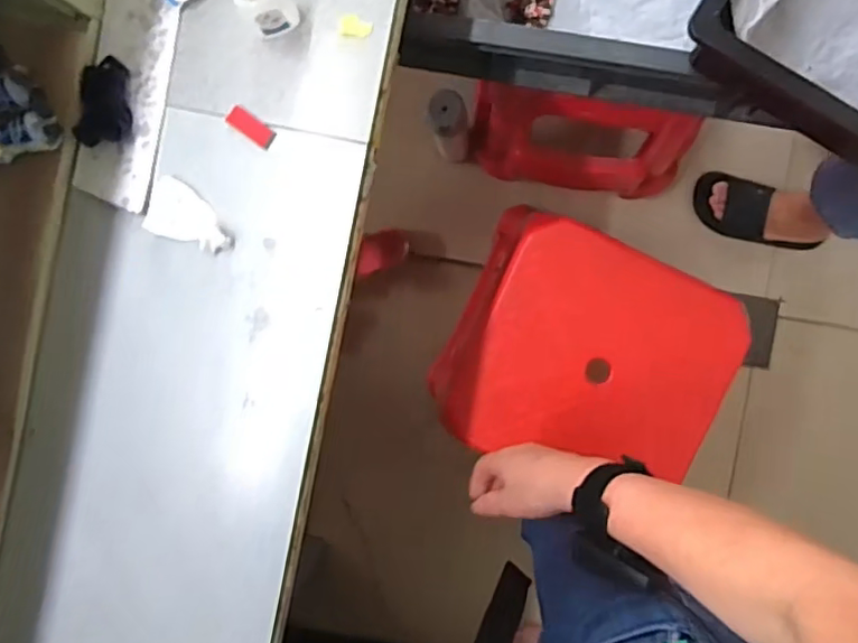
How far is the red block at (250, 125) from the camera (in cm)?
45.5
